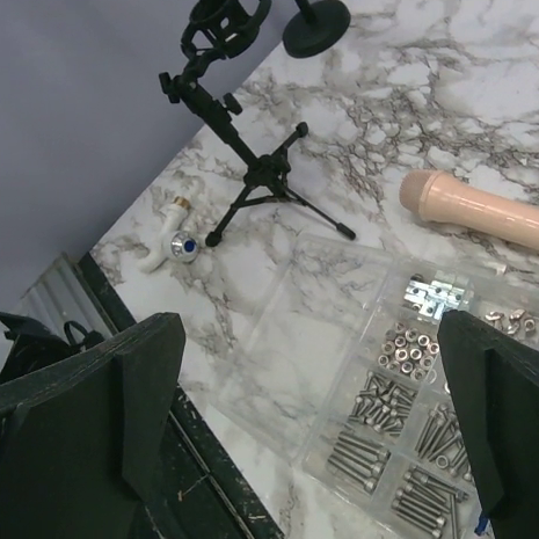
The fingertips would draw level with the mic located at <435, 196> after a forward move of 22.9 centimeters.
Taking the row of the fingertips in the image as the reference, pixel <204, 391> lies below it.
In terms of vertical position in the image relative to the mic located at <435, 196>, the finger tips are further down.
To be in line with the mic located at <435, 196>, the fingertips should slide 10.4 centimeters to the right.
